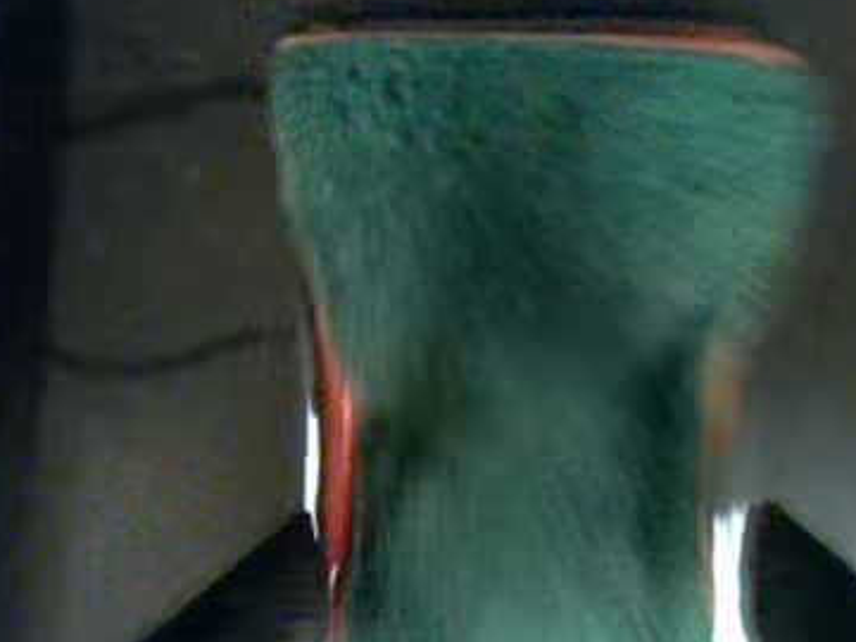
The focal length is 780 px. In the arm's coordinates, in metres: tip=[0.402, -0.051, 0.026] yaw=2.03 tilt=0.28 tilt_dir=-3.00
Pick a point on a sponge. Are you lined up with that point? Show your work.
Sponge: pixel (543, 324)
Spot straight below the gripper: (533, 518)
Gap right in the image ≈ 0.001 m
Gap up in the image ≈ 0.025 m
Image right, in the arm's axes = (cos(yaw), sin(yaw)) = (cos(2.03), sin(2.03)) = (-0.443, 0.896)
Image up, in the arm's axes = (-sin(yaw), cos(yaw)) = (-0.896, -0.443)
Move = gap right · image right + gap up · image up = 0.001 · (-0.443, 0.896) + 0.025 · (-0.896, -0.443) = (-0.023, -0.010) m
Target = tip + move = (0.402, -0.051) + (-0.023, -0.010) = (0.379, -0.061) m
Length of the move = √((-0.023)² + (-0.010)²) = 0.025 m
Lined up (within 0.02 m)? 0.025 ≥ 0.02, so no
